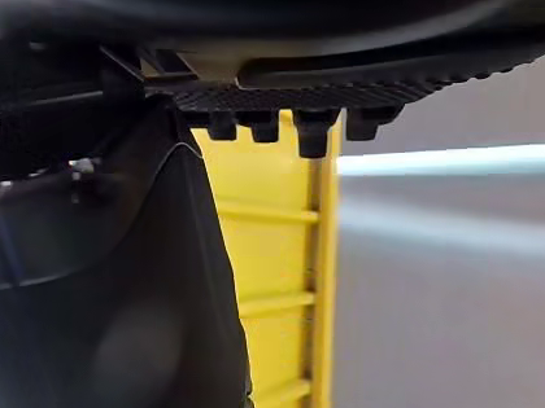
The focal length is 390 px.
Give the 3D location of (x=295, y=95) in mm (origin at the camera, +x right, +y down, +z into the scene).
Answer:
(5, -25, 88)

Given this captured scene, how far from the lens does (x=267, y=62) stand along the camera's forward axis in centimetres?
6.2

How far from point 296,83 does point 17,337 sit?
6.2 cm

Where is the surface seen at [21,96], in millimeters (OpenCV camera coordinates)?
(-40, -17, 59)

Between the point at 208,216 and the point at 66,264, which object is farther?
the point at 208,216

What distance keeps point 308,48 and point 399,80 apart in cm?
2.3

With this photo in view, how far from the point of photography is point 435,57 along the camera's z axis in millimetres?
64

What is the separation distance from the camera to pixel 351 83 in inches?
2.92

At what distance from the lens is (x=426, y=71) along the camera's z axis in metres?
0.069

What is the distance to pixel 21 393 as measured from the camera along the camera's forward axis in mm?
65

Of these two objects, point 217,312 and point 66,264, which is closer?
point 66,264

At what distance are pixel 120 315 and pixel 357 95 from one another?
0.212 ft

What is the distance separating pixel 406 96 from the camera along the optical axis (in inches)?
3.31

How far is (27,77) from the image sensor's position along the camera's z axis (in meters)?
0.059

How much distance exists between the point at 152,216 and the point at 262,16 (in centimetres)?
3.6

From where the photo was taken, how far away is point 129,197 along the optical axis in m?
0.059

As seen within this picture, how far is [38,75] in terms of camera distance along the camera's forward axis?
0.192 feet

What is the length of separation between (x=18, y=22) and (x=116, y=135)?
2.1 centimetres

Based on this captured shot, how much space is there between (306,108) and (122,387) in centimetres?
7.1

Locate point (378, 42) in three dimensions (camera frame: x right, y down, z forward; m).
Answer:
(0.016, -0.025, 0.060)
